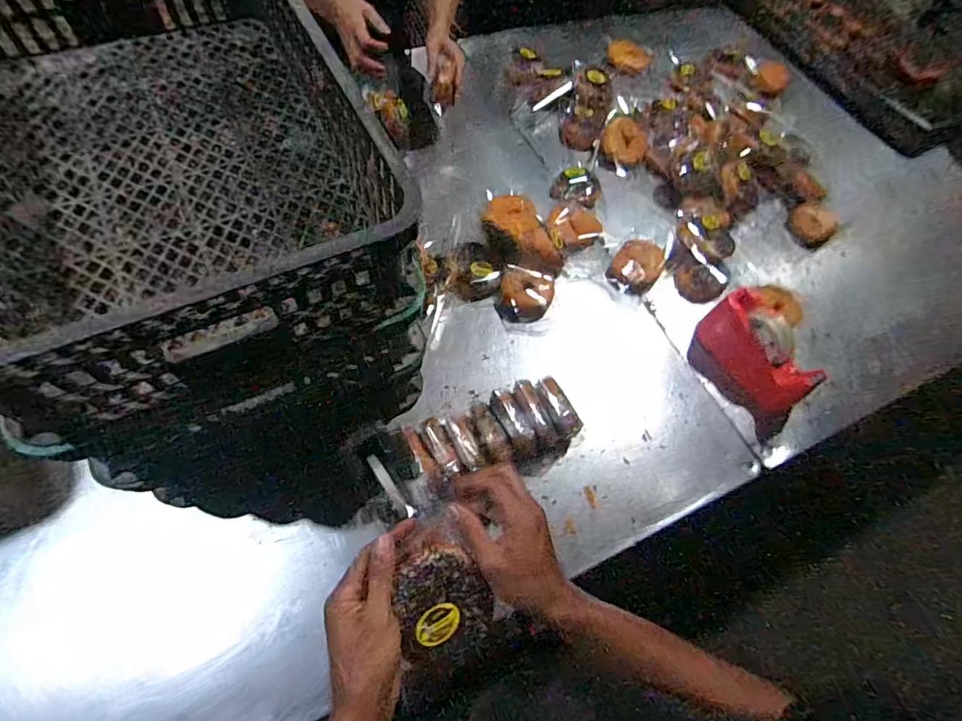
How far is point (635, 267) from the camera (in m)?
0.91
